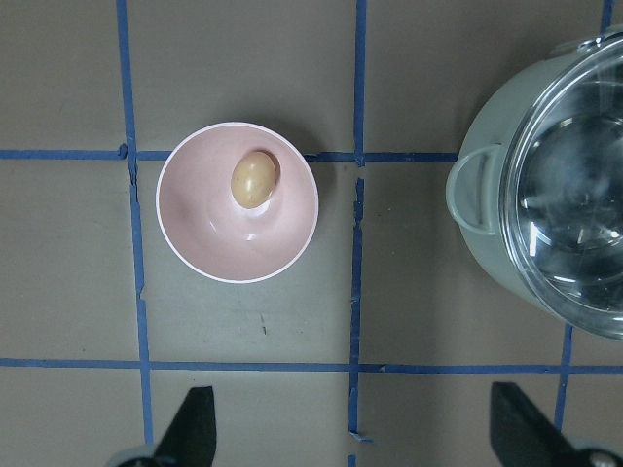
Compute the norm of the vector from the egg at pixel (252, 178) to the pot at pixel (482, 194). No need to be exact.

8 in

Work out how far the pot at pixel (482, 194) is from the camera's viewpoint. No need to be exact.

14 in

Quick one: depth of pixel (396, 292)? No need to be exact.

20 in

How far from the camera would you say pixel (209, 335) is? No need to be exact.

20 in

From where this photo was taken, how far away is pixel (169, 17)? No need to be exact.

18 in

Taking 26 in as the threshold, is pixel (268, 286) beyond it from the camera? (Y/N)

N

